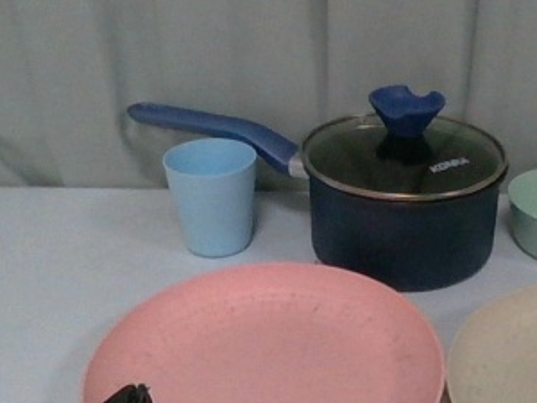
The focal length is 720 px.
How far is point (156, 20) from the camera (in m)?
0.601
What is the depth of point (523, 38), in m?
0.613
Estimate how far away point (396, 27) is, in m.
0.611
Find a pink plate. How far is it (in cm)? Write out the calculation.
Pixel: (292, 378)
Opposite edges: (85, 389), (443, 389)
Size in pixels = 443 - 85 = 358 px
Real size ~ 22.1 cm
Depth = focal length * real size / size in pixels = 720 * 22.1 / 358 = 44.4 cm
